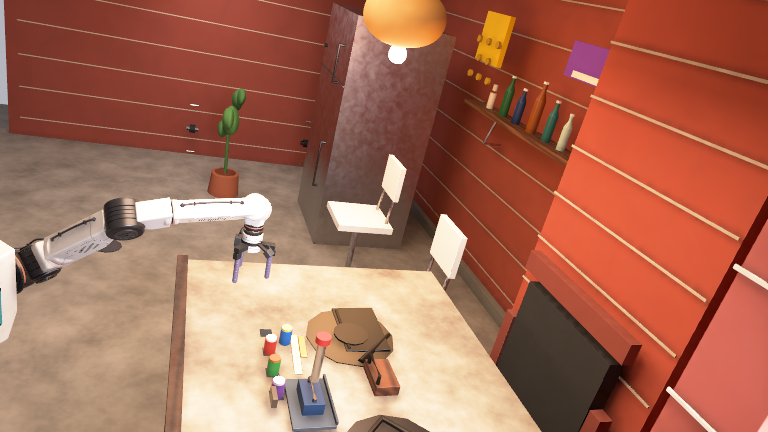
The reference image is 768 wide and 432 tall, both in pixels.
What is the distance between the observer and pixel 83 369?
2.960 metres

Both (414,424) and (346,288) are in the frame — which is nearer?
(414,424)

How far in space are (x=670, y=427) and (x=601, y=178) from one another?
1305mm

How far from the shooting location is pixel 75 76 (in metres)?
5.543

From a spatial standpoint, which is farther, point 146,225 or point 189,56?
point 189,56

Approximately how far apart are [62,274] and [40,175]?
1.714m

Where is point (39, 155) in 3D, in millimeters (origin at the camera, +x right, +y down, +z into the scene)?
(-3329, -585, 5277)

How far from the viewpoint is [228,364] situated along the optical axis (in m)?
1.875

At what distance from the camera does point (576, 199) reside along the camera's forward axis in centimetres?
232.7

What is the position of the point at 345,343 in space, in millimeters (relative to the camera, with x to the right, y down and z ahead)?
(-148, 491, 2103)

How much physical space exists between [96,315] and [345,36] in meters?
2.756

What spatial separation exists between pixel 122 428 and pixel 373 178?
109.54 inches

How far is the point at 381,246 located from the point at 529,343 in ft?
9.255

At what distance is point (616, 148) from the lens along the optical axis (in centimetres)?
213.6

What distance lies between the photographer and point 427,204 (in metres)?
5.951

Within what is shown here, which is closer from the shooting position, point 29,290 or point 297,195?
point 29,290

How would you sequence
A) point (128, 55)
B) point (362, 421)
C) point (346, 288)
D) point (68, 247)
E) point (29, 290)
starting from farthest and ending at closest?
point (128, 55) → point (29, 290) → point (346, 288) → point (362, 421) → point (68, 247)

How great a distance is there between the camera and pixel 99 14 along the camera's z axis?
211.27 inches

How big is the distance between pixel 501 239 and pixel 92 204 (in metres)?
3.473

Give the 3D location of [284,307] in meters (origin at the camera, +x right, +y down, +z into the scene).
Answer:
(-0.411, 0.378, 2.256)

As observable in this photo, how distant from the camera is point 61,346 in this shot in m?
3.077

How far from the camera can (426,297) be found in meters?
2.593

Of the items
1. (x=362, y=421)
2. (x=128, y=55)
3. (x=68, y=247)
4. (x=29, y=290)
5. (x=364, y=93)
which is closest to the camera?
(x=68, y=247)
